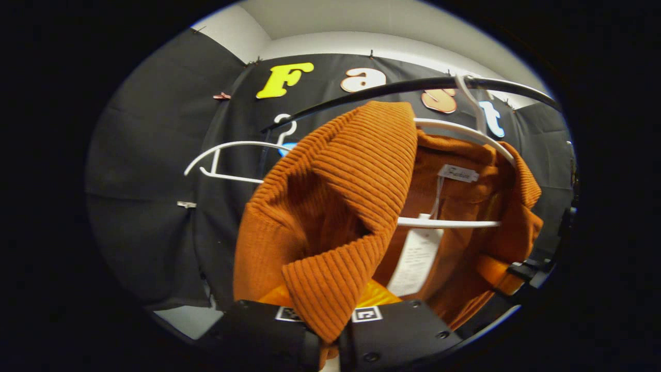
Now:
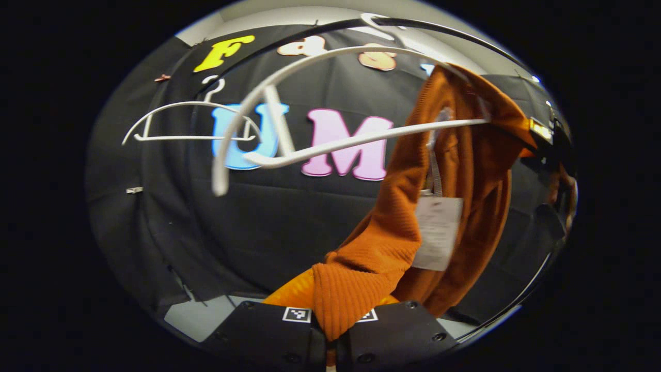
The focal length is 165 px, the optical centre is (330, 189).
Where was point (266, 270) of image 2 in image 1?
hidden
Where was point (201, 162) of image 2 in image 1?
hidden
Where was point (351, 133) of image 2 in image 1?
hidden
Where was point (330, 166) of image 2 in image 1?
hidden
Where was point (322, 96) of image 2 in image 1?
hidden
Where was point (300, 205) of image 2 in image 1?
hidden
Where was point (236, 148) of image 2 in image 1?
hidden
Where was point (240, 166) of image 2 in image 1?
hidden
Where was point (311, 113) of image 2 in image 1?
hidden
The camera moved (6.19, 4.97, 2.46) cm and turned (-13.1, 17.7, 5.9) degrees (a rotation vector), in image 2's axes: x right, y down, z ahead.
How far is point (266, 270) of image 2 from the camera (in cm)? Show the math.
Match in image 1: hidden, so can't triangulate
Estimated depth ≈ 70.4 cm
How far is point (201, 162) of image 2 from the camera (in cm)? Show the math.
Match in image 1: hidden, so can't triangulate
Estimated depth ≈ 54.4 cm
